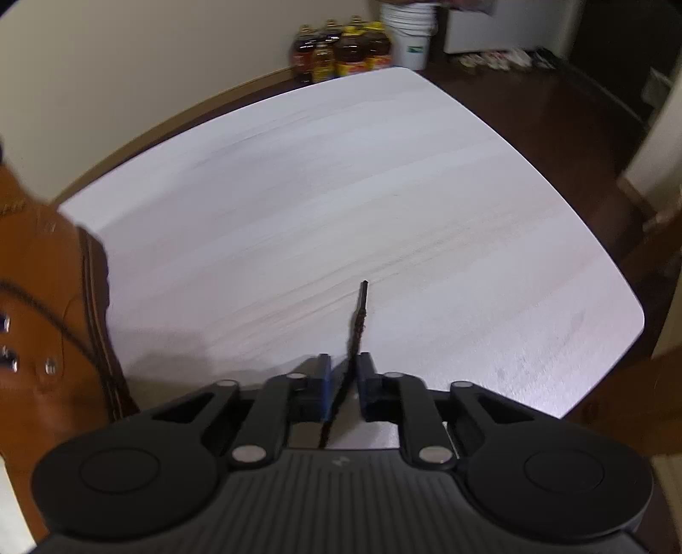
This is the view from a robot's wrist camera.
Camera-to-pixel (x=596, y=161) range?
1108mm
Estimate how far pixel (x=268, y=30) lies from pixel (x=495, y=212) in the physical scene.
1599mm
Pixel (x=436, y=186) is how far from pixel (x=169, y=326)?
191mm
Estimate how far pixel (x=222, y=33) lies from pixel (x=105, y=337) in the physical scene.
1553mm
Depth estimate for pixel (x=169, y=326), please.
163mm
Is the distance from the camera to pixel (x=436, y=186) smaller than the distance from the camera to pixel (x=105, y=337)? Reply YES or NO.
NO
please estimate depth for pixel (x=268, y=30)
1131mm
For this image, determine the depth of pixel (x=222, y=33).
1031mm
